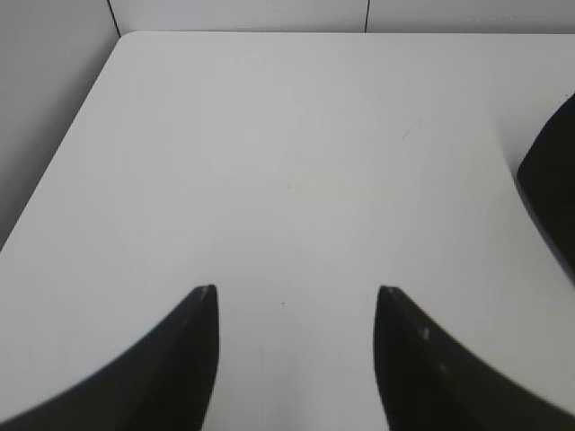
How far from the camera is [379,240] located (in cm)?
34.2

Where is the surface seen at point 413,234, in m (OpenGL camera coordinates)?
(0.098, -0.026, -0.345)

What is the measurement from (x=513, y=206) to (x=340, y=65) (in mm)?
253

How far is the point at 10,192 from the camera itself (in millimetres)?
394

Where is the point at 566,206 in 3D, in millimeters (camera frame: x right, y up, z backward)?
(202, -4, -324)

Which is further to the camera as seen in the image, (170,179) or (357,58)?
(357,58)

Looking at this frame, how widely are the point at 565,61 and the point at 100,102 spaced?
1.718 ft

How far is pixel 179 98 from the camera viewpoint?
18.52 inches

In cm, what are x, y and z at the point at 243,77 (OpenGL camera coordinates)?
(-4.9, 13.9, -49.8)

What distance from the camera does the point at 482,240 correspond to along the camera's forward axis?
1.121ft

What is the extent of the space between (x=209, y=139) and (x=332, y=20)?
0.856 ft

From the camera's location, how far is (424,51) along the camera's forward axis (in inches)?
21.10

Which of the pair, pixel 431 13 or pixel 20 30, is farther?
pixel 431 13

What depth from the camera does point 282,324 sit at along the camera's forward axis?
0.295m

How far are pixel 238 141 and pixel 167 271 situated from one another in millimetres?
152

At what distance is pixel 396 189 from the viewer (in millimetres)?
378

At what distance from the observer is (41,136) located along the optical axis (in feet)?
1.434

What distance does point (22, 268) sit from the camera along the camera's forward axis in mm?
324

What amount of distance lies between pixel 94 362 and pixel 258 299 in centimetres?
10.9

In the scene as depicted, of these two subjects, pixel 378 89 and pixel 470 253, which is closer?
pixel 470 253

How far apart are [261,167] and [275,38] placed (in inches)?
9.47
